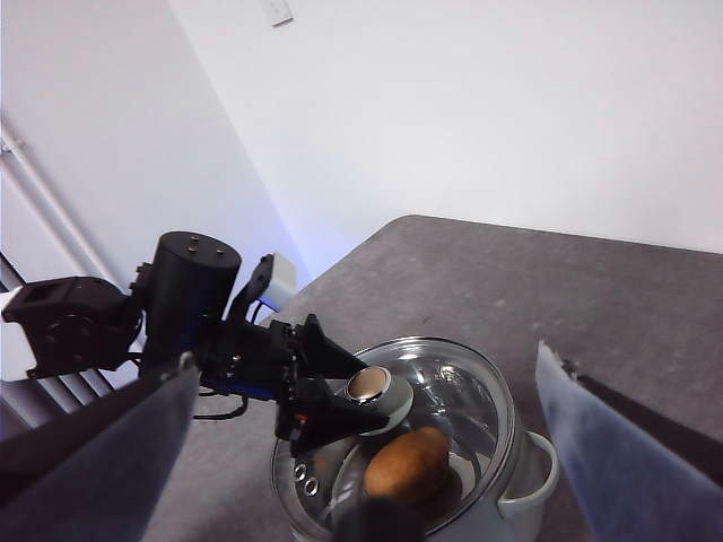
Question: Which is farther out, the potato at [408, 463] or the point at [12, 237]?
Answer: The point at [12, 237].

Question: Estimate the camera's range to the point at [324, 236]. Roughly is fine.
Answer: 157 cm.

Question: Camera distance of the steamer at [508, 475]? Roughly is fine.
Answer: 40 cm.

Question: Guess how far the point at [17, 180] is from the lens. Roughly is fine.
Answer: 125 cm.

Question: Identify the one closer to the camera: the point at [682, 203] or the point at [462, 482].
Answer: The point at [462, 482].

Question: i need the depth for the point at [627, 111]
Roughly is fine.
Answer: 70 cm.

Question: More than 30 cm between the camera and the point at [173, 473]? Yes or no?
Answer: Yes.

